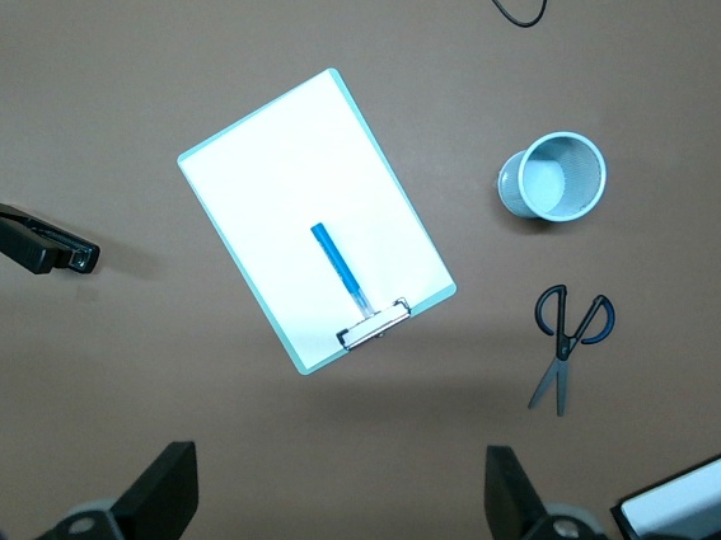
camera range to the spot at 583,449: 604 millimetres
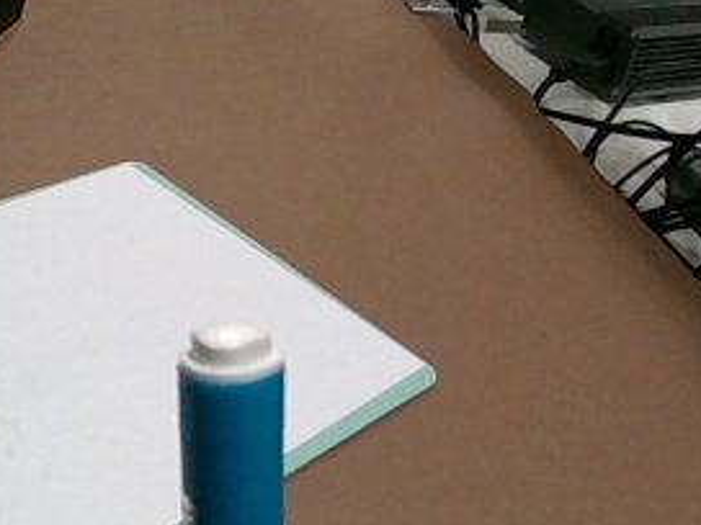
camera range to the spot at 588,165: 638 millimetres
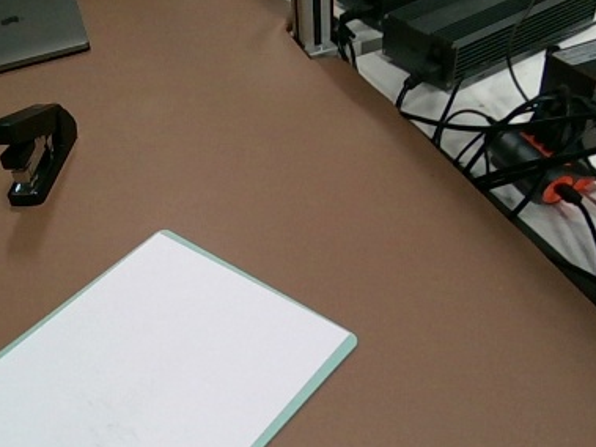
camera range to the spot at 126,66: 831 millimetres
